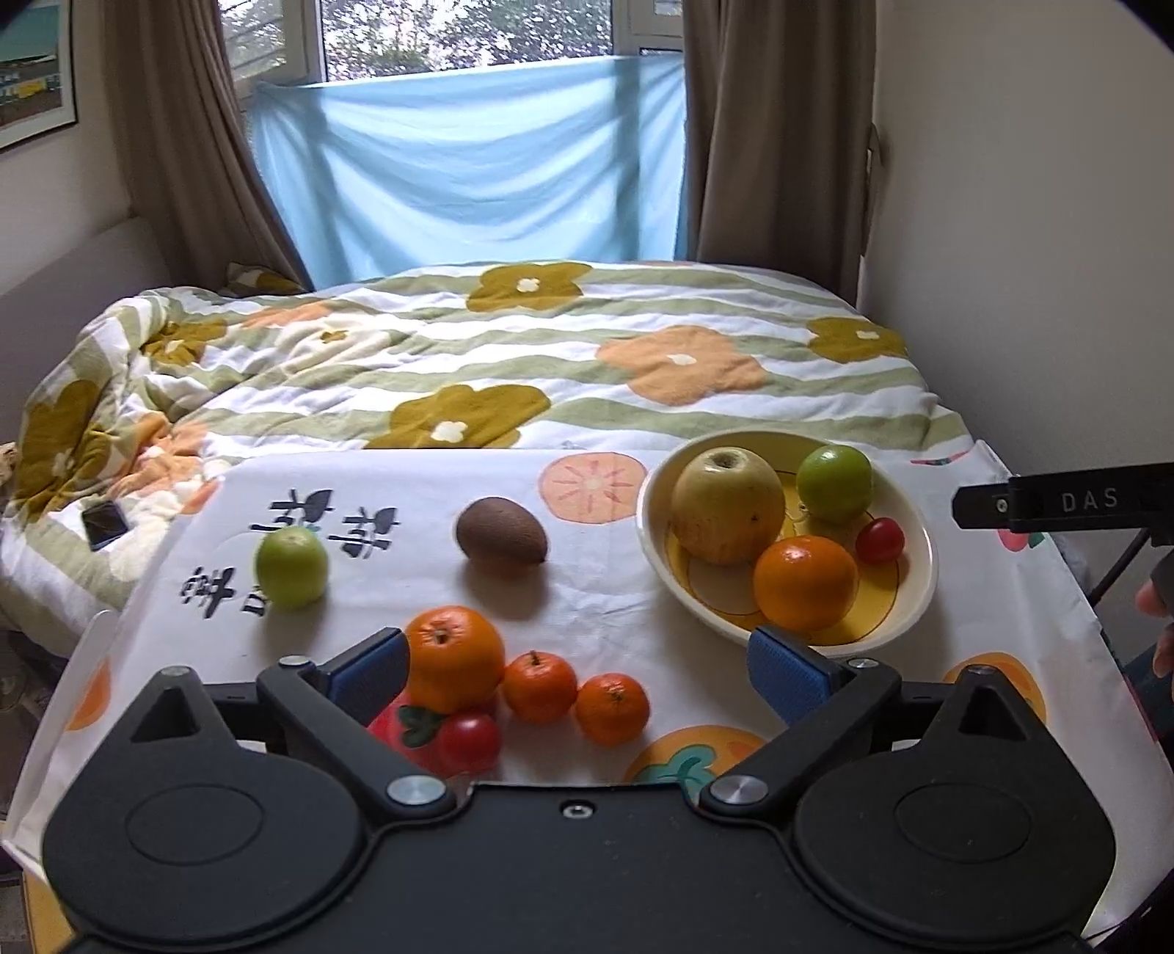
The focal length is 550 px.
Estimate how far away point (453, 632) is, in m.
0.262
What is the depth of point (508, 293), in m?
1.156
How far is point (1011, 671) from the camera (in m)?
0.259
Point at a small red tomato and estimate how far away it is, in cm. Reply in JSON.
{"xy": [882, 541], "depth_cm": 31.7}
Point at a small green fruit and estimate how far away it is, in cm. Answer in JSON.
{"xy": [291, 564], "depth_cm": 30.5}
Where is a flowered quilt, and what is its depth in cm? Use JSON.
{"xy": [177, 385], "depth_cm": 88.7}
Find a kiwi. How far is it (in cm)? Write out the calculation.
Position in the image: (499, 534)
Edge pixels: (455, 533), (544, 533)
Size in pixels = 544 - 455 = 89 px
Real size ≈ 5.6 cm
Depth = focal length * real size / size in pixels = 550 * 5.6 / 89 = 34.6 cm
